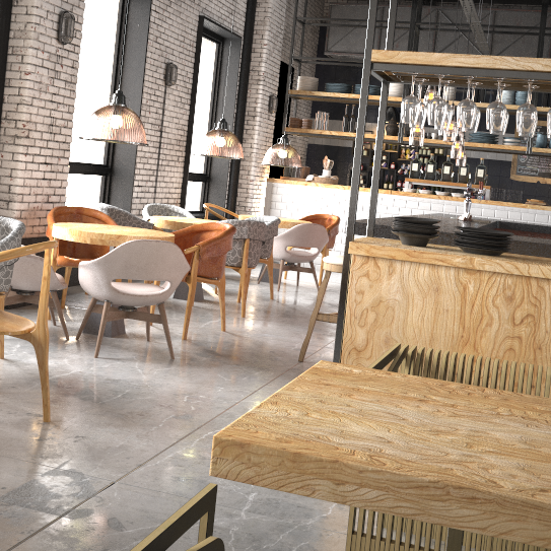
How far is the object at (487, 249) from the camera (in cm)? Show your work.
Edges: (456, 245), (510, 244)
Actual span ≈ 27.8 cm
Span in the image = √((510 − 456)² + (245 − 244)²) = 54 px
Focal length ≈ 900 px
Distance = focal length × actual span ÷ span in the image = 900 × 27.8 ÷ 54 = 463.3 cm
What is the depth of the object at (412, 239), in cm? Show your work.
Edges: (394, 233), (436, 236)
Actual span ≈ 22.7 cm
Span in the image = √((436 − 394)² + (236 − 233)²) = 42 px
Distance = focal length × actual span ÷ span in the image = 900 × 22.7 ÷ 42 = 486.4 cm
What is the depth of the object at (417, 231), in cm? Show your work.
Edges: (392, 227), (438, 233)
Actual span ≈ 24.8 cm
Span in the image = √((438 − 392)² + (233 − 227)²) = 46 px
Distance = focal length × actual span ÷ span in the image = 900 × 24.8 ÷ 46 = 485.2 cm
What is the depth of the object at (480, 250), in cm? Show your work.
Edges: (460, 249), (505, 252)
Actual span ≈ 23.6 cm
Span in the image = √((505 − 460)² + (252 − 249)²) = 45 px
Distance = focal length × actual span ÷ span in the image = 900 × 23.6 ÷ 45 = 472.0 cm
